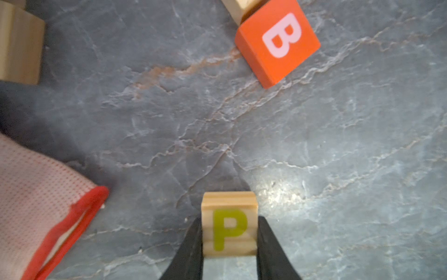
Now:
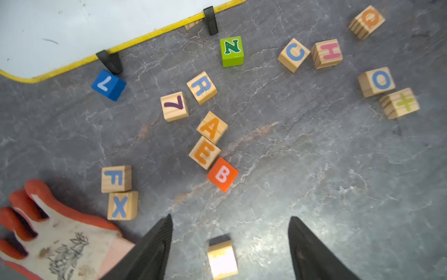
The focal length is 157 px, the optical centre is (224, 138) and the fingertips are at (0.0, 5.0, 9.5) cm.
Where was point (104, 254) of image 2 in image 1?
out of view
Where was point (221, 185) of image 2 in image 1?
[273, 63]
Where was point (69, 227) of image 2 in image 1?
out of view
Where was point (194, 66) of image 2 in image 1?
out of view
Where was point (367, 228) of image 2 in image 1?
out of view
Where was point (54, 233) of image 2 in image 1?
out of view
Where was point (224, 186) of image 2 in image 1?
[279, 68]
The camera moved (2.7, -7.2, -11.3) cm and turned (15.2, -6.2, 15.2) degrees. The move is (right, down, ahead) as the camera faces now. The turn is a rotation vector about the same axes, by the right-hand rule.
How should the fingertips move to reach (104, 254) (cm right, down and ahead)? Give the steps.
Same point in image 1: out of view, so can't triangulate
Depth by eye ≈ 18.1 cm
Right of the camera ≈ -13.8 cm
Down from the camera ≈ 12.6 cm
Offset = (right, down, depth) − fingertips = (-13.8, 12.6, 18.1) − (0.0, 5.0, 9.5) = (-13.8, 7.6, 8.6) cm
Is that point where the fingertips would close? no
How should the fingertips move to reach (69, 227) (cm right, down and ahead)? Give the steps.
Same point in image 1: out of view, so can't triangulate
Depth by eye ≈ 18.3 cm
Right of the camera ≈ -18.1 cm
Down from the camera ≈ 9.8 cm
Offset = (right, down, depth) − fingertips = (-18.1, 9.8, 18.3) − (0.0, 5.0, 9.5) = (-18.1, 4.8, 8.8) cm
Is that point where the fingertips would close? no
